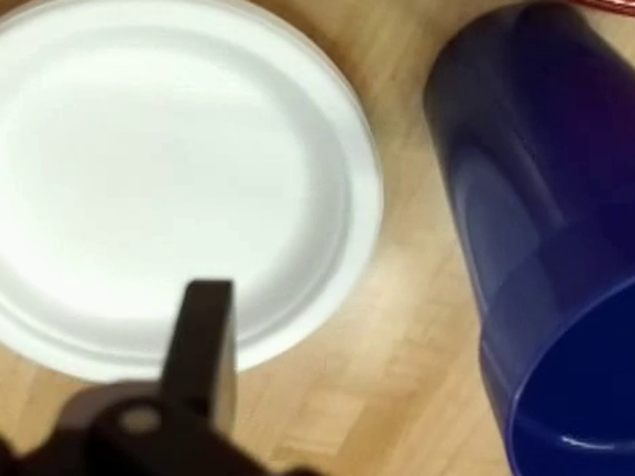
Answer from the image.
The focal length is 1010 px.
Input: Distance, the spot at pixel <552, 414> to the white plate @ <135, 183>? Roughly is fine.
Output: 16 cm
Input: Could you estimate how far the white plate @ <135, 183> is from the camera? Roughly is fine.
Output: 34 cm
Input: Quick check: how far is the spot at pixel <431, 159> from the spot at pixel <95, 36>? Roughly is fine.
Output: 12 cm
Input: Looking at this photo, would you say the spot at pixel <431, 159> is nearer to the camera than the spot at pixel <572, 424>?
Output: no
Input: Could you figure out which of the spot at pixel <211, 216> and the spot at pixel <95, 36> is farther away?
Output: the spot at pixel <211, 216>
